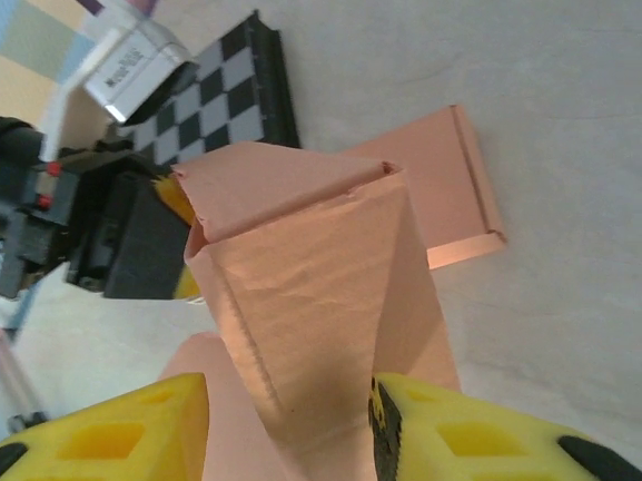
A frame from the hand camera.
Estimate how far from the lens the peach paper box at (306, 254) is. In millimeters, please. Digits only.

85

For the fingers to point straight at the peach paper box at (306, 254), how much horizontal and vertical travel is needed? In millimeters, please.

3 right; 31 up

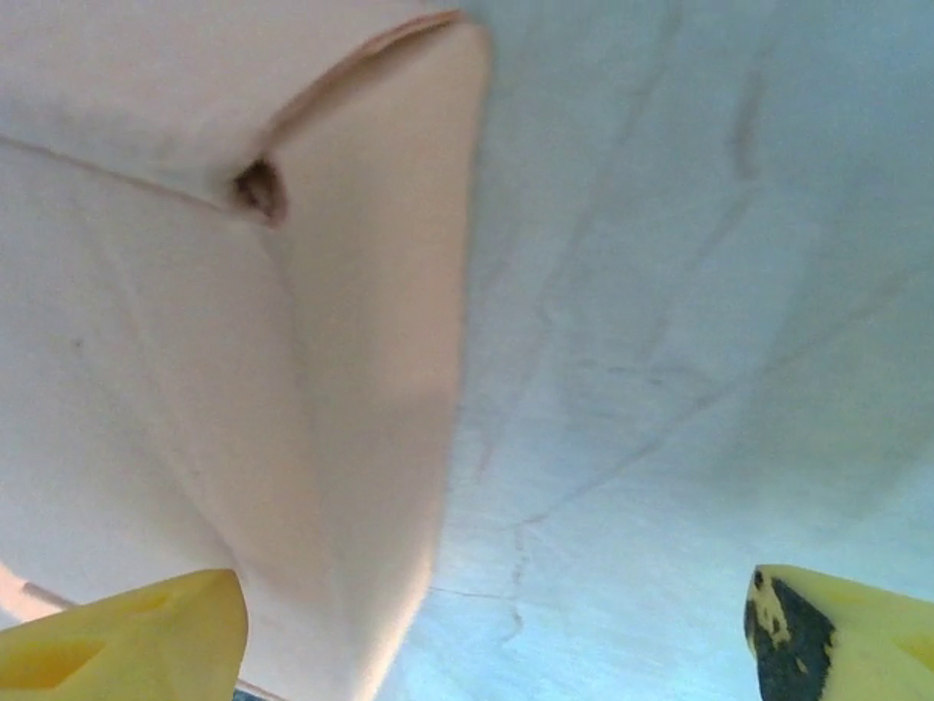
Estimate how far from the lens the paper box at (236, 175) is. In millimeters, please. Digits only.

42

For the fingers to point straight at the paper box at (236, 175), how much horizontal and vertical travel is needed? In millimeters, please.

18 left; 66 up

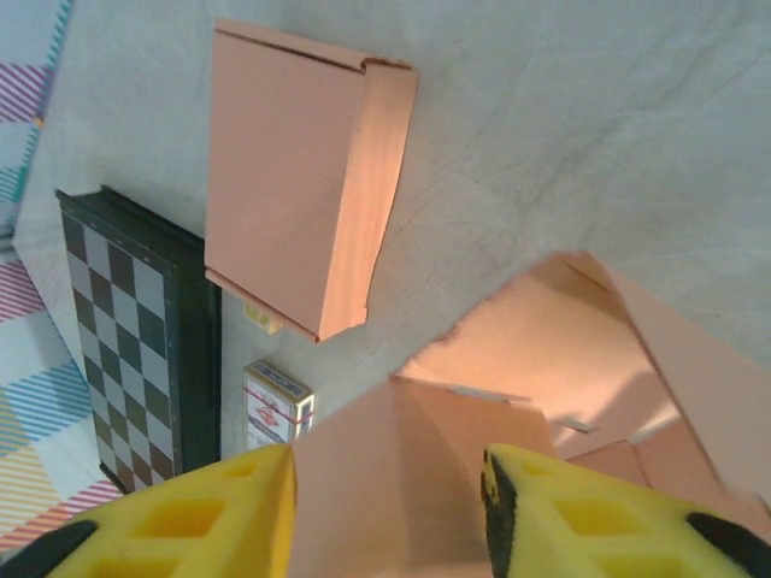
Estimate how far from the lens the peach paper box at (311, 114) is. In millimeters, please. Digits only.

224

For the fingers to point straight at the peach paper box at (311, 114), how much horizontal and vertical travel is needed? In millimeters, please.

35 left; 48 up

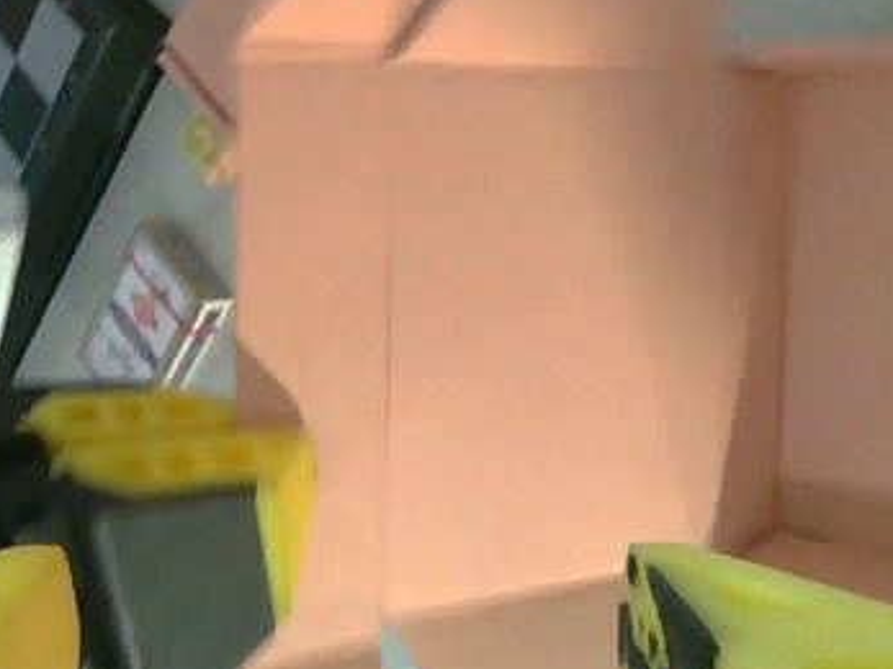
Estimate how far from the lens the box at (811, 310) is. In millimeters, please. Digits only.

306

